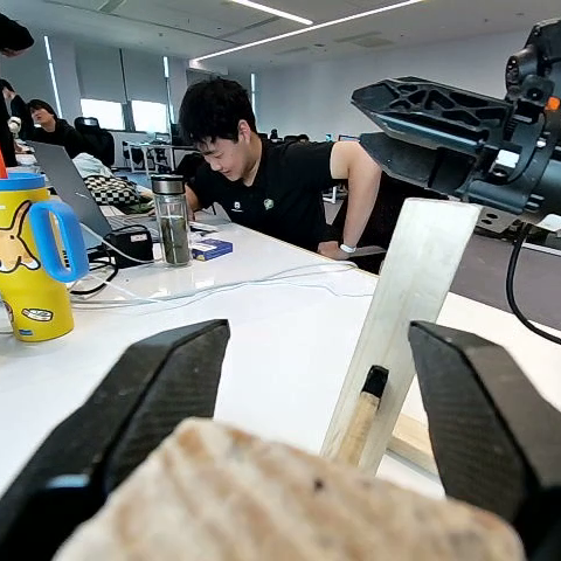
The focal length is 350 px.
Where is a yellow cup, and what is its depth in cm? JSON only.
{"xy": [1, 205], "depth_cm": 39.3}
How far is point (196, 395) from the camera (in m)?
0.08
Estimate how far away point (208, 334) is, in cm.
8.5
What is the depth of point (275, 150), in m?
1.07
